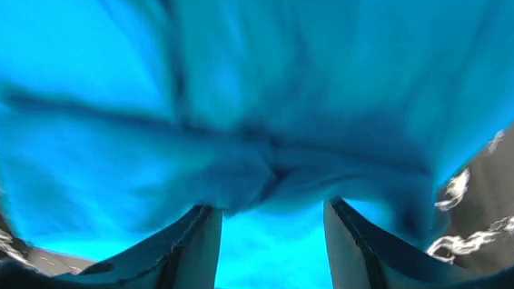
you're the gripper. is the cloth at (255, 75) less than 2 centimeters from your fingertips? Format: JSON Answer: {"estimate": false}
